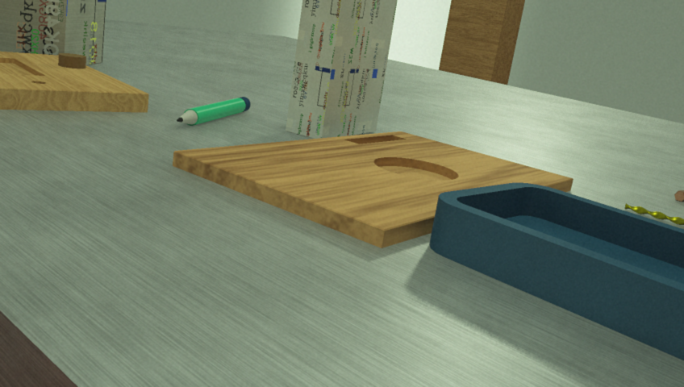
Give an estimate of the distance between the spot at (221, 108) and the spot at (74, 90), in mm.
98 mm
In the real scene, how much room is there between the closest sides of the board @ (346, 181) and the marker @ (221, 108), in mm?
71 mm
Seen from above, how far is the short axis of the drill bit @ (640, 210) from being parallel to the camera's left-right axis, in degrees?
56 deg
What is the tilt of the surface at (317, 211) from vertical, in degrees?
0 deg
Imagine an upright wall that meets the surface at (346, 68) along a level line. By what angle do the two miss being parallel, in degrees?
0 deg
